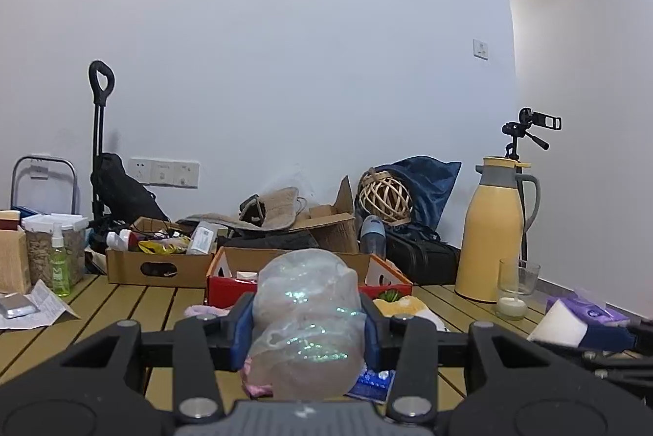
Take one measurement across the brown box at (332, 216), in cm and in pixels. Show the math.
Physical size ≈ 15.2 cm
Opposite edges: (296, 220), (354, 214)
Size in pixels = √((354 − 296)² + (220 − 214)²) = 58 px
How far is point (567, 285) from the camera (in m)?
1.942
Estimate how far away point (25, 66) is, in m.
1.014
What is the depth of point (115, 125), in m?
1.147
